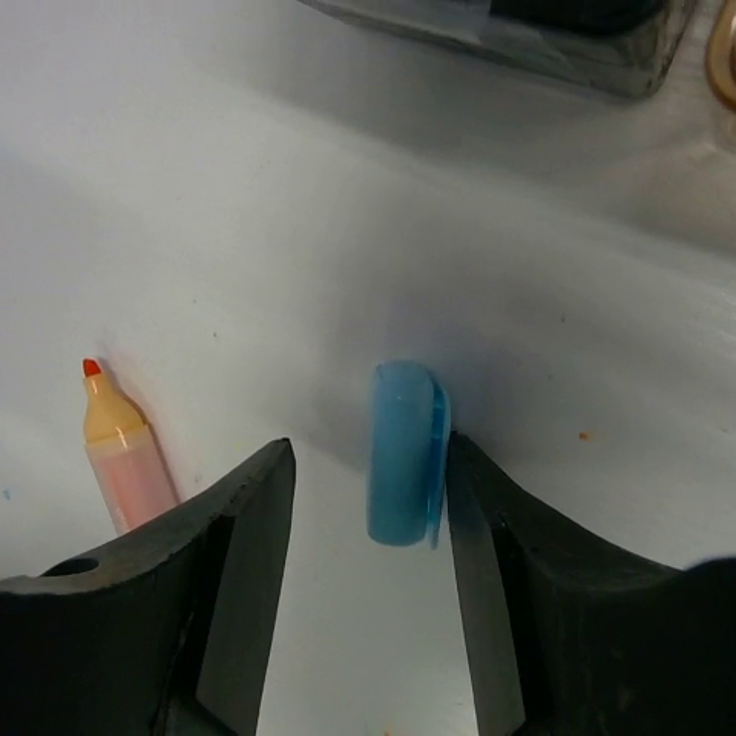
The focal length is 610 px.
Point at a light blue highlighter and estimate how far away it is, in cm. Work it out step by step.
Position in the image: (410, 402)
Endpoints: (404, 544), (413, 362)
Size in the image = √((413 − 404)² + (544 − 362)²) = 182 px
Actual size ≈ 4.4 cm
Depth = focal length × actual size / size in the image = 610 × 4.4 / 182 = 14.7 cm
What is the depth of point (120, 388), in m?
0.197
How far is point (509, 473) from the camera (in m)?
0.147
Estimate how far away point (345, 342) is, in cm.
15.8
